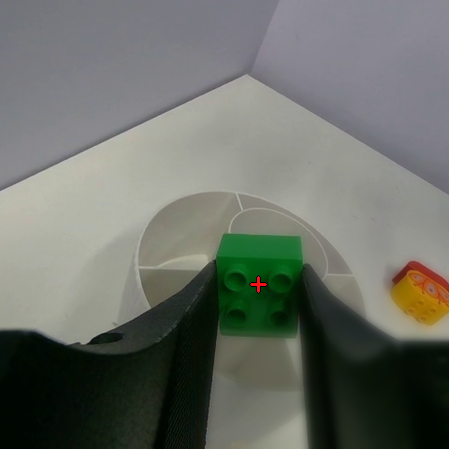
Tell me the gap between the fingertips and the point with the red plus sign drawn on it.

roughly 1.5 cm

